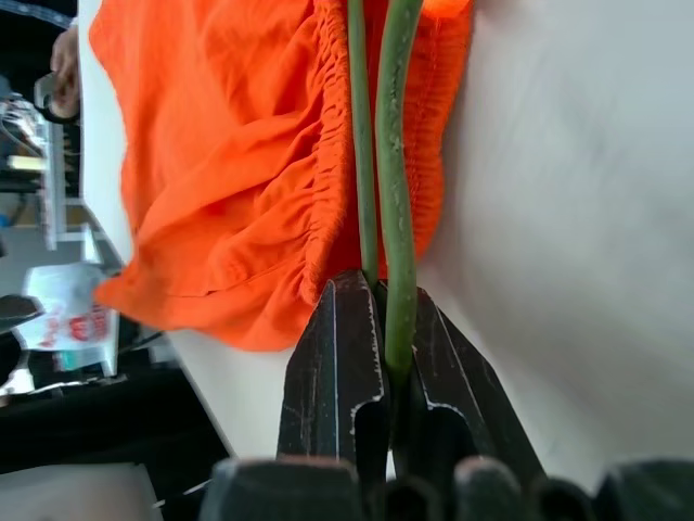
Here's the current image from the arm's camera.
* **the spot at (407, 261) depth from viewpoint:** 7 centimetres
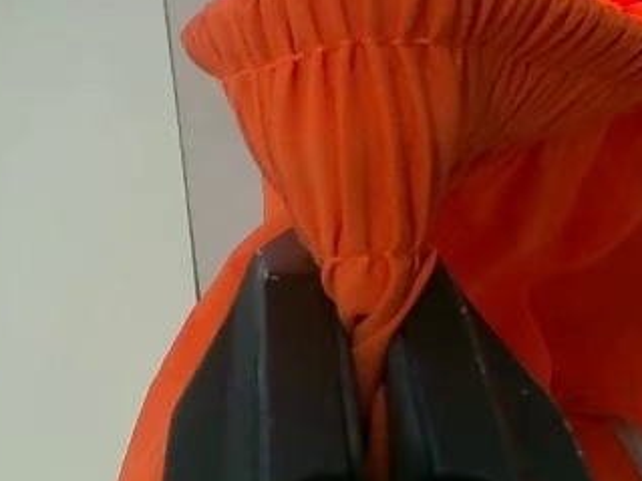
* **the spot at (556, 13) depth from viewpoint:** 7 centimetres
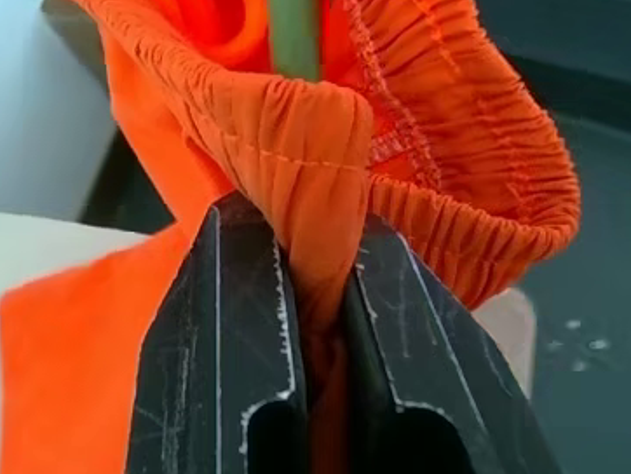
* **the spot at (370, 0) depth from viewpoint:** 10 centimetres
